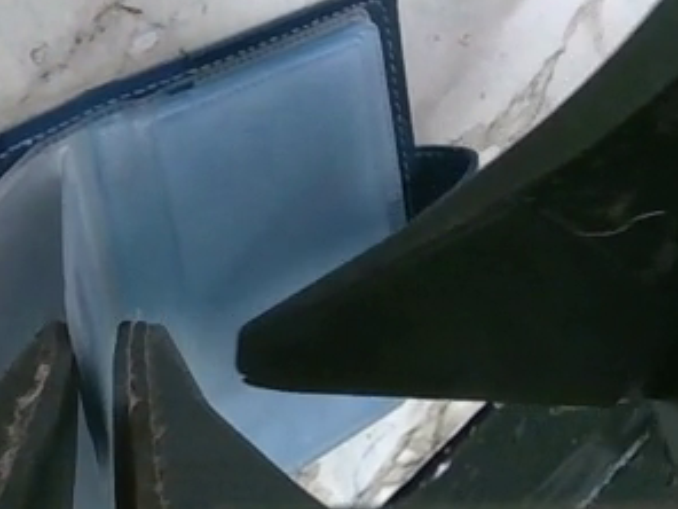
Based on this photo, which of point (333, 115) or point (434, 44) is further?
point (434, 44)

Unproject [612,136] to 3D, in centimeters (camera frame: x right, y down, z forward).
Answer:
(3.9, -1.7, 15.5)

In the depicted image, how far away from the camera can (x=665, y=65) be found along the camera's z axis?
0.152 m

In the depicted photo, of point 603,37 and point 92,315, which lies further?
point 603,37

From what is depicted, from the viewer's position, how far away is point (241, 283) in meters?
0.208

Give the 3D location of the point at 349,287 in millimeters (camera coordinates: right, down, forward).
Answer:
(1, 6, 174)

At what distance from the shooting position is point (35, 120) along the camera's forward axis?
174mm

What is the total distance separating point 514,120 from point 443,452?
95 mm

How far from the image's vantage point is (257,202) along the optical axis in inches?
8.11

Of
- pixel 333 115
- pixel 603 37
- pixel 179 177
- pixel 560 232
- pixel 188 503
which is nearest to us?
pixel 188 503

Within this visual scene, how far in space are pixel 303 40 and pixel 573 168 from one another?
7.2cm

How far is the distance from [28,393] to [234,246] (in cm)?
10.2

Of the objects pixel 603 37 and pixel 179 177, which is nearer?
pixel 179 177

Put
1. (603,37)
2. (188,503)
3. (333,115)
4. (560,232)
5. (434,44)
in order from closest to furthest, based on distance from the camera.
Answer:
1. (188,503)
2. (560,232)
3. (333,115)
4. (434,44)
5. (603,37)

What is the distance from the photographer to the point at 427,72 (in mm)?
245

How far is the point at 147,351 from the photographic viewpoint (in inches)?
4.88

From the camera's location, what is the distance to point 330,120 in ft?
0.703

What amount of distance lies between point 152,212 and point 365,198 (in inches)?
2.23

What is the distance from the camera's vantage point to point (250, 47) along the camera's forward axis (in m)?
0.201

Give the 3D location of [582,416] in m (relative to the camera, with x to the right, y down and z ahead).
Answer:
(0.075, 0.051, 0.337)

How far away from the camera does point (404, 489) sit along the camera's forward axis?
0.937ft

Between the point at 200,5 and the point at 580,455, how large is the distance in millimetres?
213

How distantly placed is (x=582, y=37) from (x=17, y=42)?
6.65 inches
